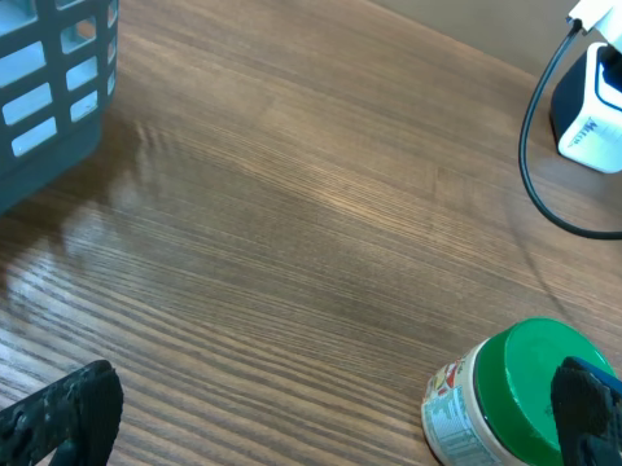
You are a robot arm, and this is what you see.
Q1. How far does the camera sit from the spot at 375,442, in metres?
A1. 0.229

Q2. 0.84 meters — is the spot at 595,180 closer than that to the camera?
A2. yes

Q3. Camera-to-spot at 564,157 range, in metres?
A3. 0.459

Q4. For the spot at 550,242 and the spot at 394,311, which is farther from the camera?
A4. spot at 550,242

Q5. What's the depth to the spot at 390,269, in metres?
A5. 0.301

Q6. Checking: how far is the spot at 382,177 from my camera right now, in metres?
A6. 0.355

